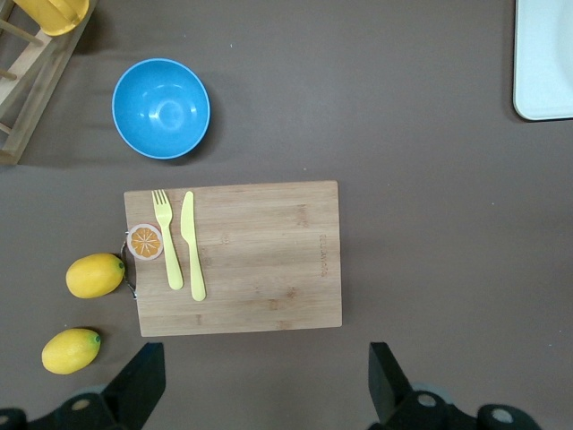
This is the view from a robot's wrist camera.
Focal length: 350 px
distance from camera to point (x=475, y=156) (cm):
54.5
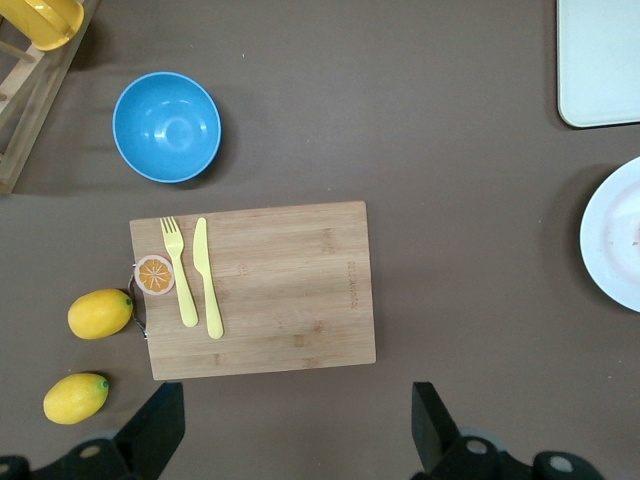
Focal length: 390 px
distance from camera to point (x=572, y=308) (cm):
57.8
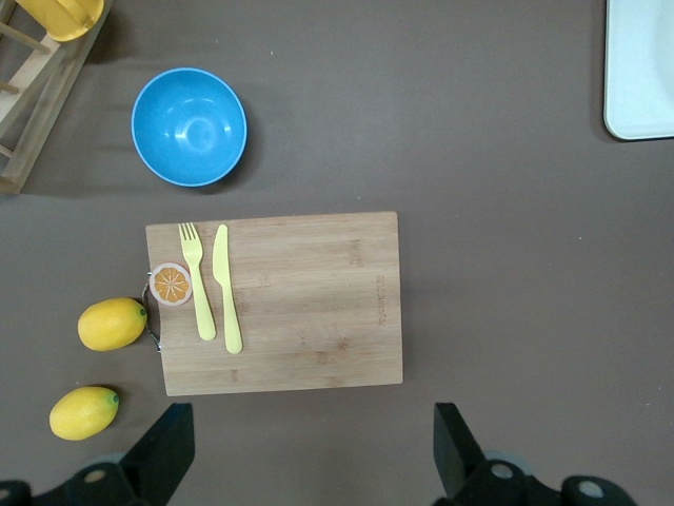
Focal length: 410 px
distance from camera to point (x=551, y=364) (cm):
58.0
